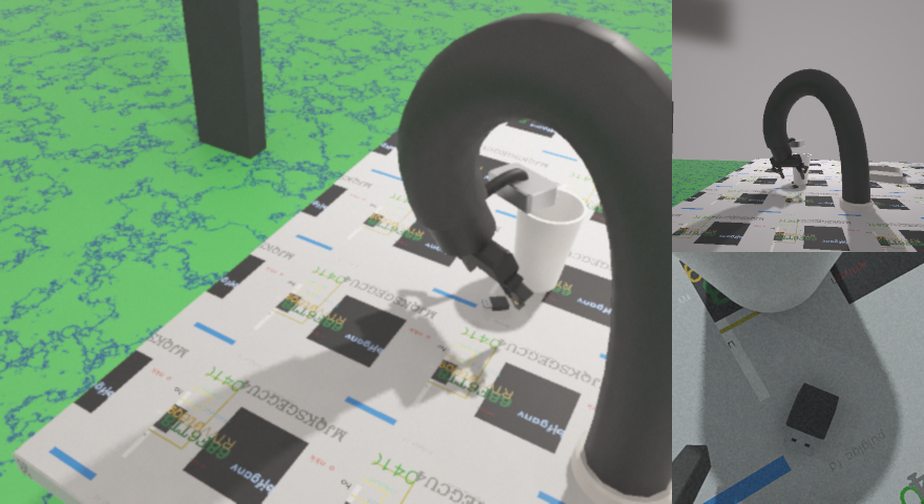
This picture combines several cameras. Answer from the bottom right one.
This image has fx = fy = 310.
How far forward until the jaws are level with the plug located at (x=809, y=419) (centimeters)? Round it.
3 cm
